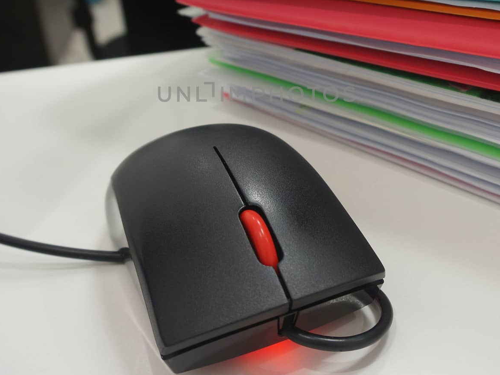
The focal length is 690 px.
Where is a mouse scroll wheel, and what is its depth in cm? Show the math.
Location: (259, 237)
Opposite edges: (245, 208), (276, 270)
Size in the image = sqrt((276 - 245)**2 + (270 - 208)**2) = 69 px
Actual size ~ 1.9 cm
Distance from the camera = focal length * actual size / size in the image = 690 * 1.9 / 69 = 19.0 cm
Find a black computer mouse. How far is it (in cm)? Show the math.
Location: (239, 246)
Opposite edges: (115, 172), (381, 332)
Size in the image = sqrt((381 - 115)**2 + (332 - 172)**2) = 310 px
Actual size ~ 8.4 cm
Distance from the camera = focal length * actual size / size in the image = 690 * 8.4 / 310 = 18.7 cm
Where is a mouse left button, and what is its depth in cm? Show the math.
Location: (193, 243)
Opposite edges: (156, 140), (224, 334)
Size in the image = sqrt((224 - 156)**2 + (334 - 140)**2) = 206 px
Actual size ~ 5.5 cm
Distance from the camera = focal length * actual size / size in the image = 690 * 5.5 / 206 = 18.4 cm
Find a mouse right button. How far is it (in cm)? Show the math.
Location: (301, 218)
Opposite edges: (236, 126), (351, 290)
Size in the image = sqrt((351 - 236)**2 + (290 - 126)**2) = 200 px
Actual size ~ 5.6 cm
Distance from the camera = focal length * actual size / size in the image = 690 * 5.6 / 200 = 19.3 cm
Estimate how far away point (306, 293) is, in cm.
17.1
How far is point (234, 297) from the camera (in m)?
0.17
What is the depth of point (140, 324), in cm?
18.9
